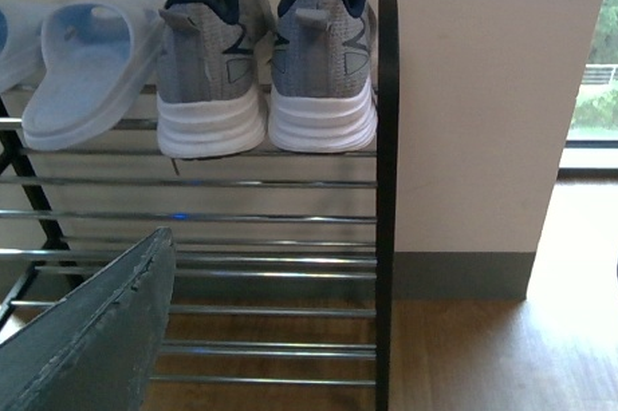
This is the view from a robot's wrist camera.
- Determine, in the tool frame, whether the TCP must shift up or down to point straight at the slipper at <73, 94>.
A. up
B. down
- B.
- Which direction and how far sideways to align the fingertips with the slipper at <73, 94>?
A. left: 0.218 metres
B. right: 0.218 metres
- A.
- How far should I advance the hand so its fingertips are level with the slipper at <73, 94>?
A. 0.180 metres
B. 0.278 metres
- B.
